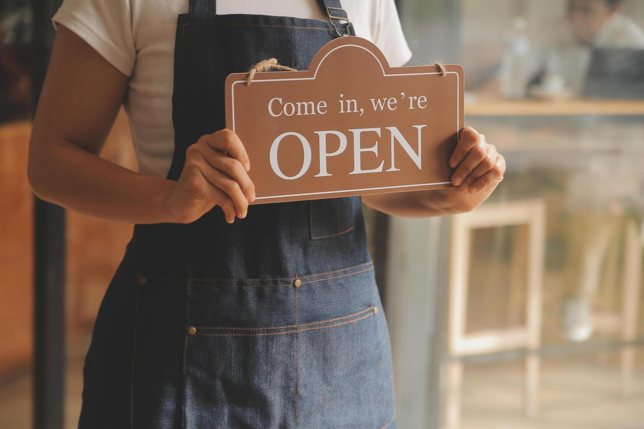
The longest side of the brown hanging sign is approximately 28cm.
